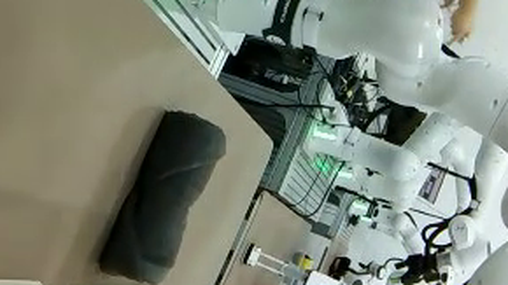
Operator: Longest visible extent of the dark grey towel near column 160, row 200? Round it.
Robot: 8 in
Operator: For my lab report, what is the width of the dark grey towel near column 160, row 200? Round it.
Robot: 3 in
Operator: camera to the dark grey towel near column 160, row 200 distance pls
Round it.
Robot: 29 in
